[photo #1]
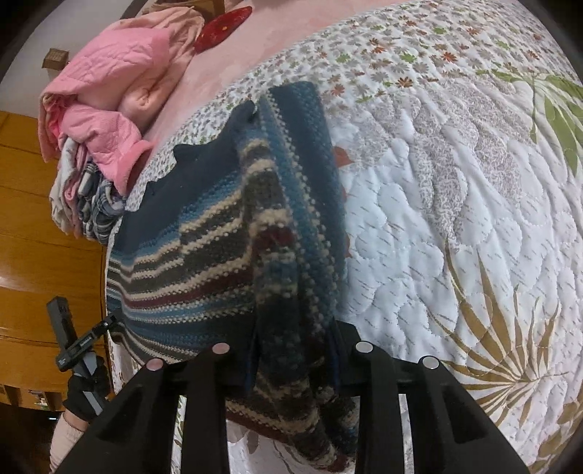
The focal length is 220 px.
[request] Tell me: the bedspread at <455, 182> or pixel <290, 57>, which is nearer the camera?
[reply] the bedspread at <455, 182>
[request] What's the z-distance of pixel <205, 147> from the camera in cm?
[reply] ~22.2 centimetres
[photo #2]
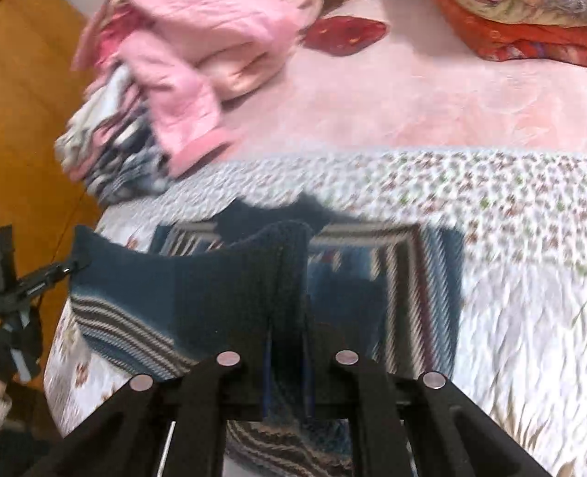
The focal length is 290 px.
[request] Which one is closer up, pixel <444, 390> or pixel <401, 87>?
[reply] pixel <444, 390>
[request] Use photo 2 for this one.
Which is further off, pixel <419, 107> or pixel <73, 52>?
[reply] pixel <73, 52>
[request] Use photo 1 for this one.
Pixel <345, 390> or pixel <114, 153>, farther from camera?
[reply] pixel <114, 153>
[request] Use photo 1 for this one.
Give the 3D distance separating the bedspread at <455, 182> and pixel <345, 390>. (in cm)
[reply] ~10.9 centimetres
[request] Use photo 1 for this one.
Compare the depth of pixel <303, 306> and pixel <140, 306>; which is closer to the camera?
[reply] pixel <303, 306>
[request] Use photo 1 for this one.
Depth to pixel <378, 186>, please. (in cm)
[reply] ~11.6 centimetres
